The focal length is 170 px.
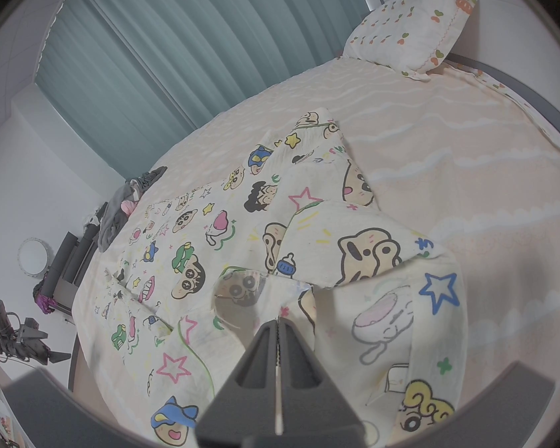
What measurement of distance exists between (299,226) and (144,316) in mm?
220

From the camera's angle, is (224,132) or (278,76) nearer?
(224,132)

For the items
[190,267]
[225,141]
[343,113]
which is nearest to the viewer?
[190,267]

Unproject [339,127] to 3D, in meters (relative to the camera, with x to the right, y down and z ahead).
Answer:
(0.092, -0.148, 0.240)

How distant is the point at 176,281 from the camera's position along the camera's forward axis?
0.657ft

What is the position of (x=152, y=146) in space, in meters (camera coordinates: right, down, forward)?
(-1.400, -0.878, 1.539)

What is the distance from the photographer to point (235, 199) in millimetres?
224

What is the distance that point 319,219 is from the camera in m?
0.131

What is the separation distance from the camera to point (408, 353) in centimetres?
6.4

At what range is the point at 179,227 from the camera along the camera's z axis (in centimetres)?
26.4

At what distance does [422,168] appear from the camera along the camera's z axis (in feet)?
0.437

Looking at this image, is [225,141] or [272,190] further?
[225,141]

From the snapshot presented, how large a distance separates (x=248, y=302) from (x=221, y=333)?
2.8 cm

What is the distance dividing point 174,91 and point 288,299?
181.0cm

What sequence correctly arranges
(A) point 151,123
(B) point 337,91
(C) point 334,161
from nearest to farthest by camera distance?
1. (C) point 334,161
2. (B) point 337,91
3. (A) point 151,123

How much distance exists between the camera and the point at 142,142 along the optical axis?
1.486 m

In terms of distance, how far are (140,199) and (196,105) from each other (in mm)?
1068

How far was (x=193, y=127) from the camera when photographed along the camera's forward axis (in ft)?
4.593

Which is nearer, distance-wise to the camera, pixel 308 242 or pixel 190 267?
pixel 308 242

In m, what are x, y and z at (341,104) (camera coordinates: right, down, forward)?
(0.122, -0.235, 0.292)

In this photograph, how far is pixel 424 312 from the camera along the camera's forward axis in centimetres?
7.1

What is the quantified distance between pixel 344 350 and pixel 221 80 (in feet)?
5.380

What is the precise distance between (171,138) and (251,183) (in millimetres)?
1844
